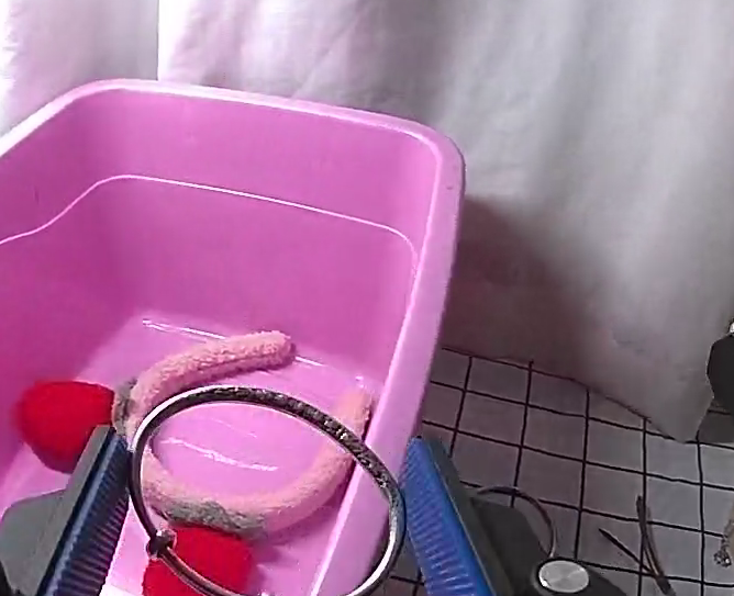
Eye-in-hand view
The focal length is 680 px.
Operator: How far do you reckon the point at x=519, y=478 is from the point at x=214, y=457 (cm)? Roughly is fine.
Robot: 20 centimeters
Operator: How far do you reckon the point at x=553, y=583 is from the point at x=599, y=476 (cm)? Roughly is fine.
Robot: 39 centimeters
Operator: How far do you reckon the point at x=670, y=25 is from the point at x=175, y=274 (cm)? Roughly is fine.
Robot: 36 centimeters
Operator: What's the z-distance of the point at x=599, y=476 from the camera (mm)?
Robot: 435 millimeters
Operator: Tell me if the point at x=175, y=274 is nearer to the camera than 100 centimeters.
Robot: yes
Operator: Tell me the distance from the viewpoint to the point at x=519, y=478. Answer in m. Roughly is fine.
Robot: 0.43 meters
